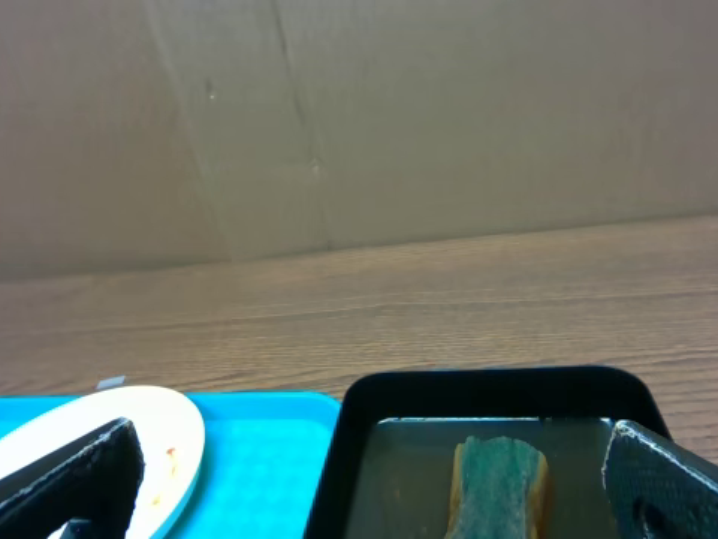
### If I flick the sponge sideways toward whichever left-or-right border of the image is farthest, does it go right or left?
left

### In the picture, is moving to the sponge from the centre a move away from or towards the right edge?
towards

